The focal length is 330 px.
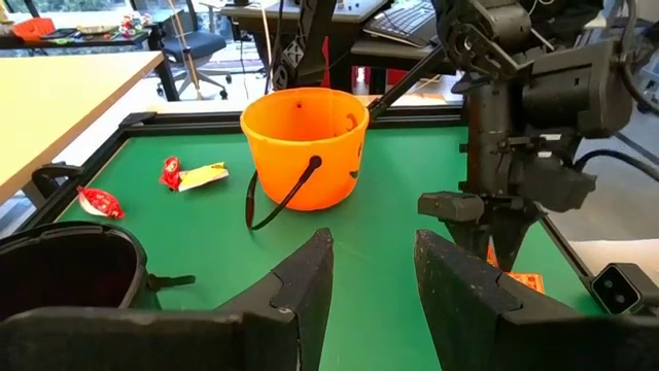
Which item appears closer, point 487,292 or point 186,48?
point 487,292

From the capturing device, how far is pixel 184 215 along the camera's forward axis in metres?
0.502

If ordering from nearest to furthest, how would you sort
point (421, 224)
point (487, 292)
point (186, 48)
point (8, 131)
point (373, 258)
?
1. point (487, 292)
2. point (373, 258)
3. point (421, 224)
4. point (8, 131)
5. point (186, 48)

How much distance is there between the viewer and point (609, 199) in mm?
1792

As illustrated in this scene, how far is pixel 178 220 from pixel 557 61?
49.3cm

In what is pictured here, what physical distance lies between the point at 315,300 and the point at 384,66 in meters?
0.973

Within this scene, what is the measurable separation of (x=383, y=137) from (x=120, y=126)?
1.794 ft

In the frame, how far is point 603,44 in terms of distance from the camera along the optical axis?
0.789ft

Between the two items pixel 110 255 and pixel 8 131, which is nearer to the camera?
pixel 110 255

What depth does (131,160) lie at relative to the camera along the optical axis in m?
0.624

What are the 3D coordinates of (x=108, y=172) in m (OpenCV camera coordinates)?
(-0.401, -0.029, 0.592)

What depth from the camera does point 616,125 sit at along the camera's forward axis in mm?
250

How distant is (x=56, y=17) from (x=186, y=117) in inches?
74.47

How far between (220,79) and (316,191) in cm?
310.3

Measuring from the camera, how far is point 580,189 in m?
0.285

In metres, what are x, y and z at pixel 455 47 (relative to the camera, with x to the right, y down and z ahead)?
(0.118, -0.135, 0.316)

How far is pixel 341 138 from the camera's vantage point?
0.410m

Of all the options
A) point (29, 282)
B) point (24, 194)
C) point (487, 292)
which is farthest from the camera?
point (24, 194)

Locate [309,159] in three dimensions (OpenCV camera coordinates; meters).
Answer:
(-0.029, -0.037, 0.413)

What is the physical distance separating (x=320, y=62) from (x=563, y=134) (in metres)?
0.421

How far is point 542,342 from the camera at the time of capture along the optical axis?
0.046 metres

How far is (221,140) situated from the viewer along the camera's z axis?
2.208 feet

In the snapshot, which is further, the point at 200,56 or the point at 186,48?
the point at 200,56
